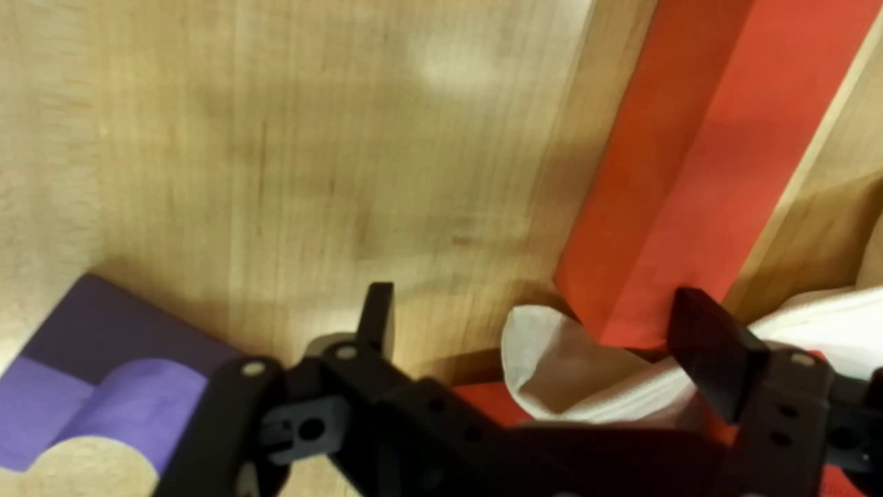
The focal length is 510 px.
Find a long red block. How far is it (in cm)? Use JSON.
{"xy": [743, 63], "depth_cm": 12.5}
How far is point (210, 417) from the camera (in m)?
0.091
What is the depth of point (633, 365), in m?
0.183
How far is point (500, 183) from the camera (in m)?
0.167
